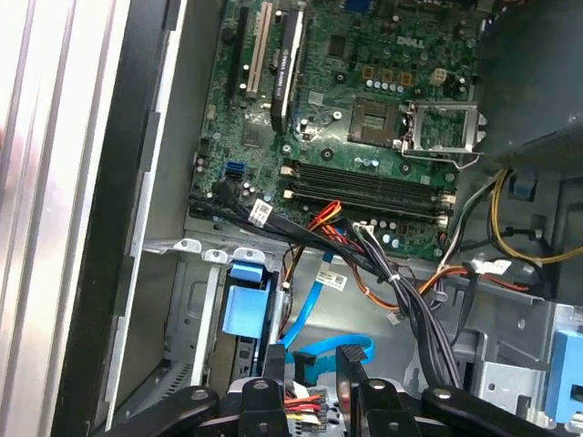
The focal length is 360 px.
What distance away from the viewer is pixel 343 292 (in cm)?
35.6

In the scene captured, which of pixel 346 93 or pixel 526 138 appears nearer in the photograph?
pixel 526 138

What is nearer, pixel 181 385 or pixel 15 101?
pixel 181 385

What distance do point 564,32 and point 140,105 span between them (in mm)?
273

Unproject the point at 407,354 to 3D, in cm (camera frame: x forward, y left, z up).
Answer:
(35.5, -11.7, -13.0)

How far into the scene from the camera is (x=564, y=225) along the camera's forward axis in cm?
34.3

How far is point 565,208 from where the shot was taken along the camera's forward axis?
34.5 cm

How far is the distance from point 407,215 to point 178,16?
24.1 cm

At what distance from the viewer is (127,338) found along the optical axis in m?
0.25

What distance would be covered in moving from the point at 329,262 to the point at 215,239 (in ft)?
0.39

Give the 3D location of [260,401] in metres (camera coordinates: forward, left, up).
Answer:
(0.104, 0.008, -0.052)

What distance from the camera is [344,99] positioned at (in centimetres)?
34.3

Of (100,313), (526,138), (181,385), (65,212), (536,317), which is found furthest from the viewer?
(65,212)

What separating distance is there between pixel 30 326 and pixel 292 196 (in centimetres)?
29.0

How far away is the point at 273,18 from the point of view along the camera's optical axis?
13.38 inches

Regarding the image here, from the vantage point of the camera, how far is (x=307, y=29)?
1.136 feet

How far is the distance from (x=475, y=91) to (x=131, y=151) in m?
0.32

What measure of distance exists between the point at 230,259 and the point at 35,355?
0.950ft

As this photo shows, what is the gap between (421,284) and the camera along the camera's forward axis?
13.15 inches

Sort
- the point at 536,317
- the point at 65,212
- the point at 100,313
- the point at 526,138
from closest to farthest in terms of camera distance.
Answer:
the point at 100,313, the point at 536,317, the point at 526,138, the point at 65,212

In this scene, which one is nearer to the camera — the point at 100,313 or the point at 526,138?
the point at 100,313

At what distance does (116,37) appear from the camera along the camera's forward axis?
36.2 centimetres

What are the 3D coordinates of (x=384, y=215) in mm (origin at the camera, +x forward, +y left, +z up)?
(336, -89, 7)
